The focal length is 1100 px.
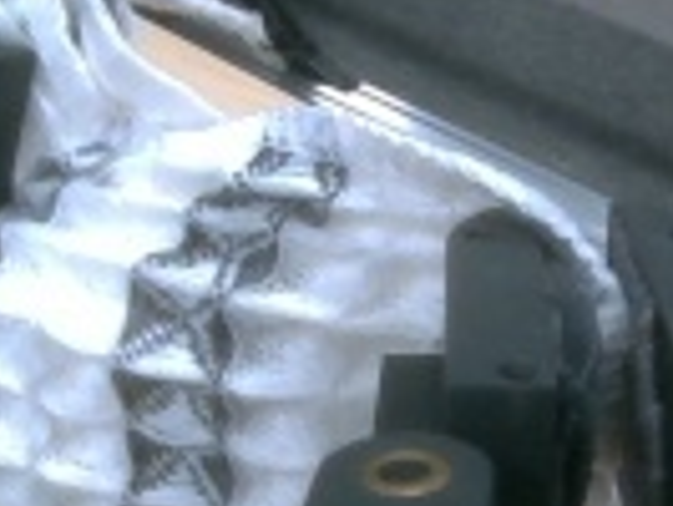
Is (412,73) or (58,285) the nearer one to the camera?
(58,285)

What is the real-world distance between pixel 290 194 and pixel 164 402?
0.091 feet

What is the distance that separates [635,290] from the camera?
0.099 metres

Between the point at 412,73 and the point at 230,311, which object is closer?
the point at 230,311

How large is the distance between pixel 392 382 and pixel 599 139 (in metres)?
1.481

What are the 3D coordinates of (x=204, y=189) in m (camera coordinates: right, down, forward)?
(-0.014, -0.007, 0.128)

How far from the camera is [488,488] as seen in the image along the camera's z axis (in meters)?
0.070

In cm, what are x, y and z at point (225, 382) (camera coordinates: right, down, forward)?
(-1.1, 1.3, 11.3)

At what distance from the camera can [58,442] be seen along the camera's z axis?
0.384ft

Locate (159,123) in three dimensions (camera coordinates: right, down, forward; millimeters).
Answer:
(-21, -16, 138)

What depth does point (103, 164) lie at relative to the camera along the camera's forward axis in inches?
5.21

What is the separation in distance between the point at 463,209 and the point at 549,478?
0.154 feet

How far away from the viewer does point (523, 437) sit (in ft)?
0.260

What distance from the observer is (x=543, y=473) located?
7.9 cm

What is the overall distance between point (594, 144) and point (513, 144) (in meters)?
0.113

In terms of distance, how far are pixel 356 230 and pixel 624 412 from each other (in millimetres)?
40

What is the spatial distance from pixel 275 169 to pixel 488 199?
0.99 inches

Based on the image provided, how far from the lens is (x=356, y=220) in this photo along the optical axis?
12.3 cm

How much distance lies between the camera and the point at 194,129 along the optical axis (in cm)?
13.6

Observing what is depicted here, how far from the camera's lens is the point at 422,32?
1.705 m
